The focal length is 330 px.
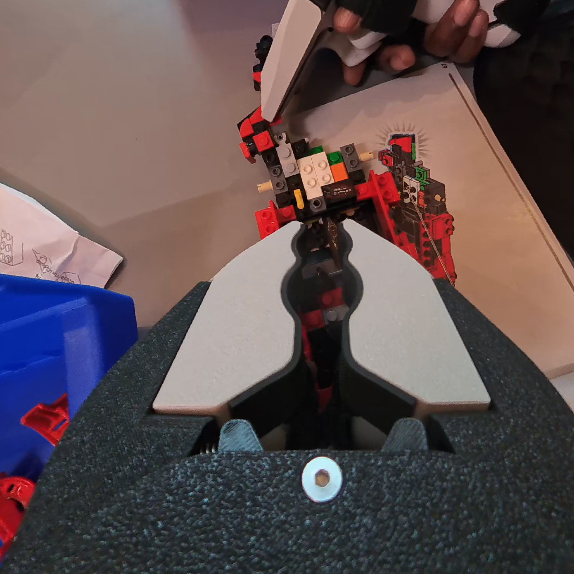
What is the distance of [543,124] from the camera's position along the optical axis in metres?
0.146

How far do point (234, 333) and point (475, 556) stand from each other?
5.8 centimetres

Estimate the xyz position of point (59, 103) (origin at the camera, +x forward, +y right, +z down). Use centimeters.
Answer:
(22.9, -15.2, -12.7)

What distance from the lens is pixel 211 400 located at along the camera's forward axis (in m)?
0.070

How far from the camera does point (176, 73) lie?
0.705ft

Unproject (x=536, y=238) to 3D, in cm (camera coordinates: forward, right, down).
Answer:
(15.4, 12.7, -2.5)

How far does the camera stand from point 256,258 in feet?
0.347

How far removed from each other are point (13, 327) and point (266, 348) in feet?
0.405

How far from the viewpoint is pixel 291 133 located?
18.9cm

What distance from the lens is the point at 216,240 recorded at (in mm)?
192

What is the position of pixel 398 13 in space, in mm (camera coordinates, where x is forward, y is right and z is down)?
(129, 49, -122)

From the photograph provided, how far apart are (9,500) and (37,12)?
316mm

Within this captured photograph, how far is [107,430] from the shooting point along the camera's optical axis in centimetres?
6.8

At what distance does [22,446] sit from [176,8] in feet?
0.928

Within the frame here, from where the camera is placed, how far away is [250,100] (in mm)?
201

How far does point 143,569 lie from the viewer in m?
0.049

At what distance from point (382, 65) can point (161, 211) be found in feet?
0.502
